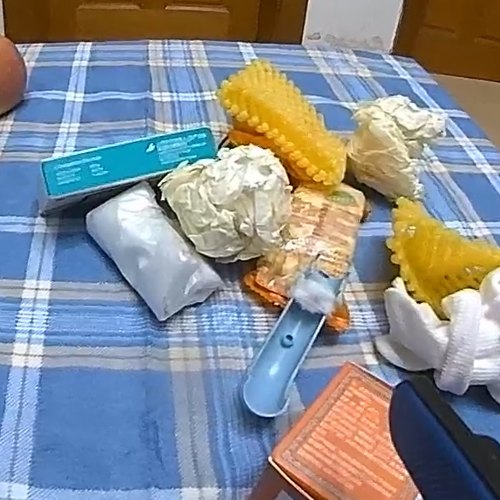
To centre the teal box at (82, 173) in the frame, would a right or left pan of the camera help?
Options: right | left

left

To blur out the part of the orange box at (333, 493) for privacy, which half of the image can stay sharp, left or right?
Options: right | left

left

